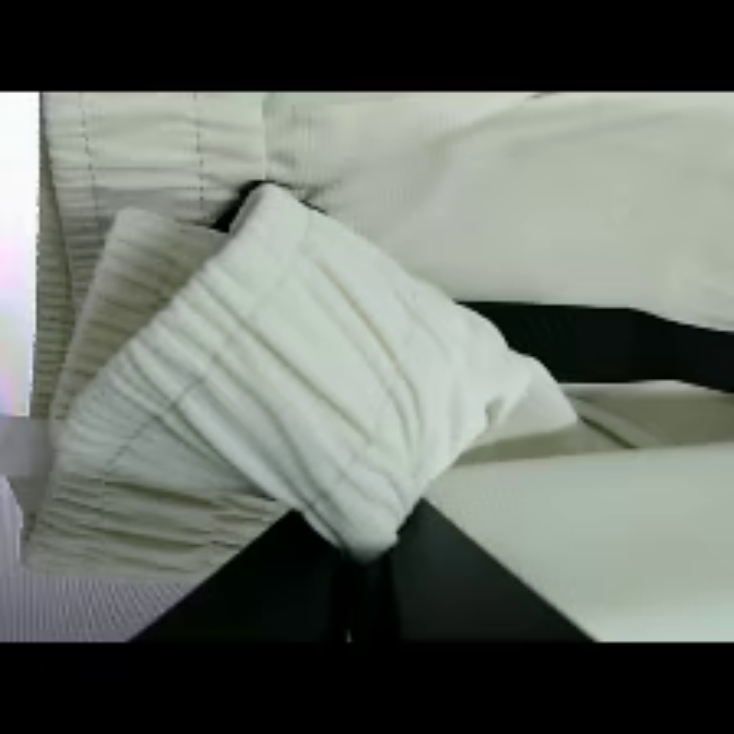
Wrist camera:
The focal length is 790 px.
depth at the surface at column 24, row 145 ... 0.210 metres
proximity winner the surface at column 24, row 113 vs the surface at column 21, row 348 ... the surface at column 24, row 113
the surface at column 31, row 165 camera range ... 0.213 metres
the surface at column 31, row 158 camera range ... 0.212 metres
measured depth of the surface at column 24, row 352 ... 0.238 metres
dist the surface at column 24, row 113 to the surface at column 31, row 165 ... 0.014 metres
